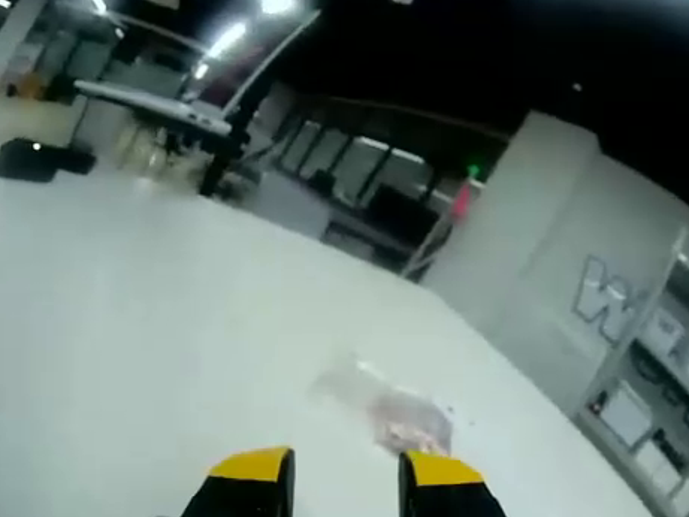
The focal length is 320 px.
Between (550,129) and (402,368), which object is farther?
(550,129)

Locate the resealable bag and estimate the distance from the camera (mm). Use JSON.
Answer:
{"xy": [389, 410], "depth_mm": 242}

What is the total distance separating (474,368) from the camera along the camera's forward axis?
1.735 ft

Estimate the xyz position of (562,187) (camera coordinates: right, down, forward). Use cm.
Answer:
(177.5, -65.2, 211.5)

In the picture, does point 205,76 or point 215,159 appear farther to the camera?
point 205,76

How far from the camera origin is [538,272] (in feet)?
7.483

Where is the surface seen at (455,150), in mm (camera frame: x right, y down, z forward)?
(1319, -1340, 3518)

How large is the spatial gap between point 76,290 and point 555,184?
285.1 cm

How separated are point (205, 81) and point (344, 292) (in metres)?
4.600

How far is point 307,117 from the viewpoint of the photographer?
5.192m

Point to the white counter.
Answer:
[63, 323]

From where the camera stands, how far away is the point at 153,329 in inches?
7.02

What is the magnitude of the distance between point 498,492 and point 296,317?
269 millimetres

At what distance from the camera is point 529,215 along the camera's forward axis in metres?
2.259

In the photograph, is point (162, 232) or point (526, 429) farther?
point (526, 429)

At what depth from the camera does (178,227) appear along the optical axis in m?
0.348

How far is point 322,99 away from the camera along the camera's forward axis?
16.737ft

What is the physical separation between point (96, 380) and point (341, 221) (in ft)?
6.922

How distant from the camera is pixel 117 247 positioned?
9.15 inches
